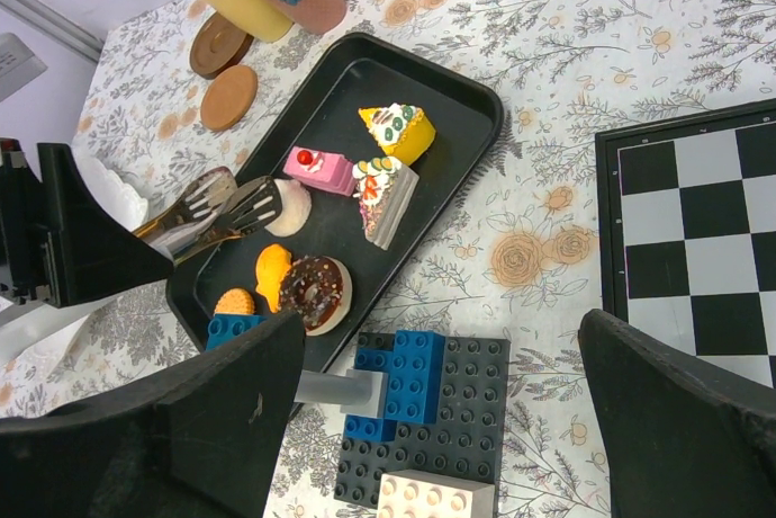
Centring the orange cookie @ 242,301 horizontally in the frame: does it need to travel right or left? right
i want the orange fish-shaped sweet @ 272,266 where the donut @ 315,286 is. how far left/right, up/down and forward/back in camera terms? right: 0.050 m; down: 0.017 m; back: 0.037 m
